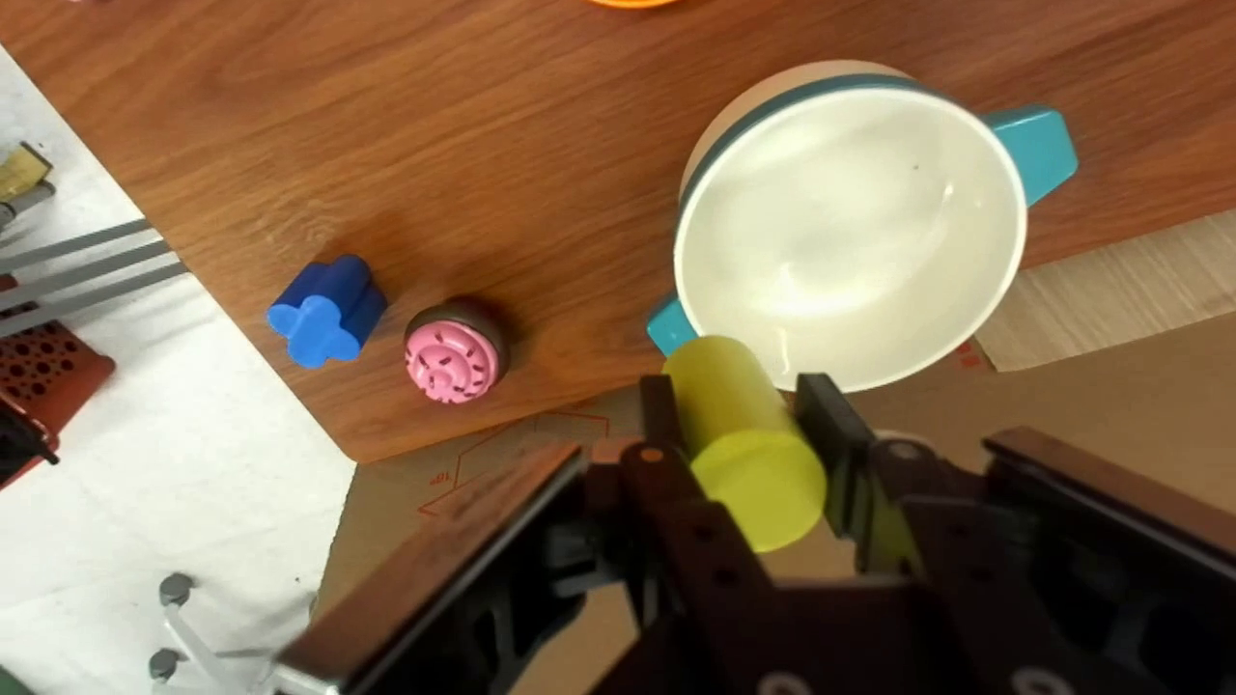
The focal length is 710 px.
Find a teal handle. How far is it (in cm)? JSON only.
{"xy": [667, 326], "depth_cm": 28.4}
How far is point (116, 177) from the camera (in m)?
0.334
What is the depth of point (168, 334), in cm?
132.8
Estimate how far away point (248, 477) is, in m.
1.528
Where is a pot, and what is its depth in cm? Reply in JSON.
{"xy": [850, 223], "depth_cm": 31.5}
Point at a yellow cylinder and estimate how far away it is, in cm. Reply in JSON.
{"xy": [744, 453], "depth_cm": 13.4}
